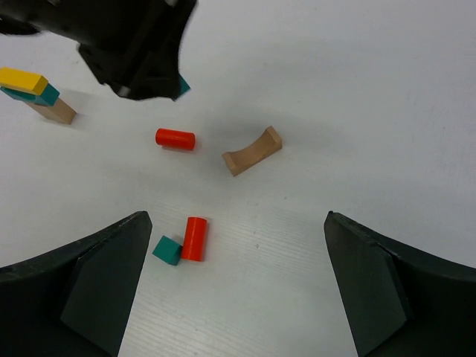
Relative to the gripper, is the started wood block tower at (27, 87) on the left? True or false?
true
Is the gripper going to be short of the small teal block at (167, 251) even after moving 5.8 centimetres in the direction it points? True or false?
true
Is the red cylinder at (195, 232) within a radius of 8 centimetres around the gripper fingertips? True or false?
false
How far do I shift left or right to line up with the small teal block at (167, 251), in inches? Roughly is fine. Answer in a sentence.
Centering the tool tip on the small teal block at (167, 251) calls for a sideways translation of 3 inches to the left.
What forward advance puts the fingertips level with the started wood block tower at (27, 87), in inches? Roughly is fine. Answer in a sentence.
Along the tool axis, the started wood block tower at (27, 87) sits beyond the tool tip by 10 inches.
